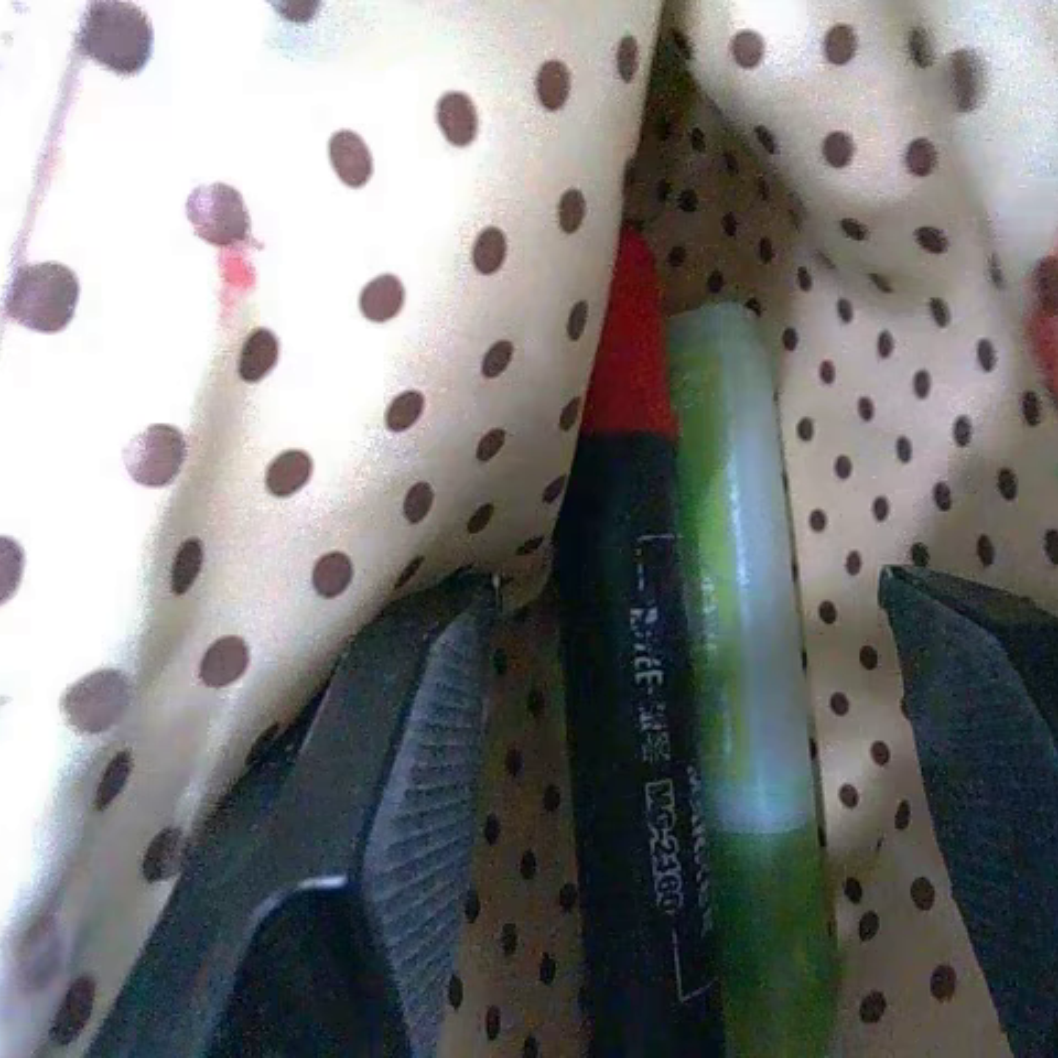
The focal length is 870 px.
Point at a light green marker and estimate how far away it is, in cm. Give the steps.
Pixel: (743, 660)
Endpoints: (698, 687), (803, 676)
Size in the image = √((803 − 698)² + (687 − 676)²) = 106 px
Actual size ≈ 1.6 cm
Distance = focal length × actual size / size in the image = 870 × 1.6 / 106 = 13.1 cm
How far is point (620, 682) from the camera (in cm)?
11.6
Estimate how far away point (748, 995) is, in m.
0.118
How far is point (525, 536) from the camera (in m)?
0.107
